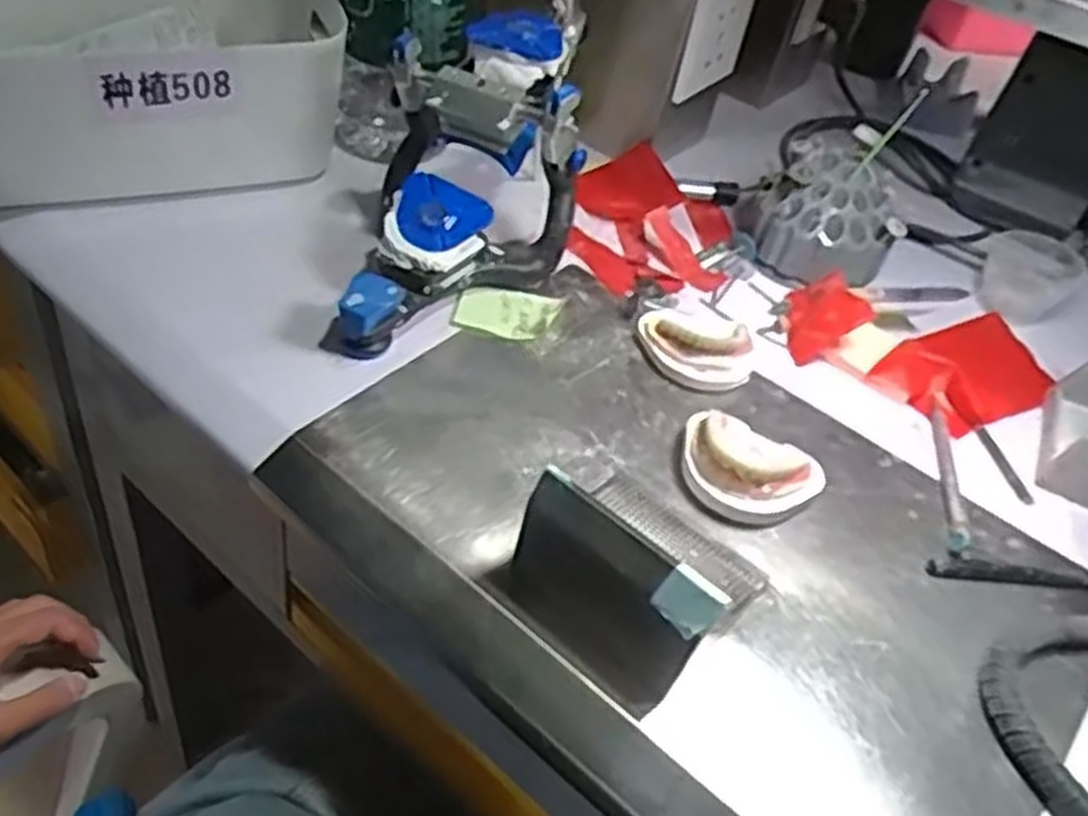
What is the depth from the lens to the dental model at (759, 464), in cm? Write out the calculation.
Edge pixels: (686, 421), (824, 489)
Physical size across the view ~ 8.7 cm
Size in the image = sqrt((824 - 686)**2 + (489 - 421)**2) = 154 px
Focal length ~ 920 px
Depth = focal length * physical size / size in the image = 920 * 8.7 / 154 = 52.0 cm
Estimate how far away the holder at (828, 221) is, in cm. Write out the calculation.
Edge pixels: (752, 226), (904, 227)
Physical size across the view ~ 11.0 cm
Size in the image = sqrt((904 - 752)**2 + (227 - 226)**2) = 152 px
Depth = focal length * physical size / size in the image = 920 * 11.0 / 152 = 66.6 cm
